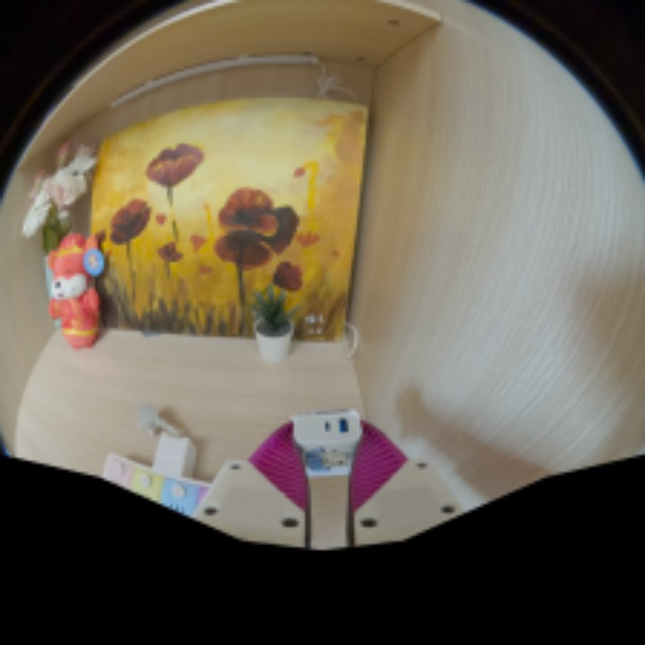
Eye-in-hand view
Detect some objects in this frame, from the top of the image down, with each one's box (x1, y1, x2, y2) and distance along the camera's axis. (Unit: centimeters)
- poppy flower painting: [92, 98, 369, 340], 33.5 cm
- potted green plant: [251, 285, 299, 363], 38.8 cm
- white plug adapter: [153, 432, 196, 478], 21.4 cm
- colorful power strip: [104, 455, 210, 518], 17.7 cm

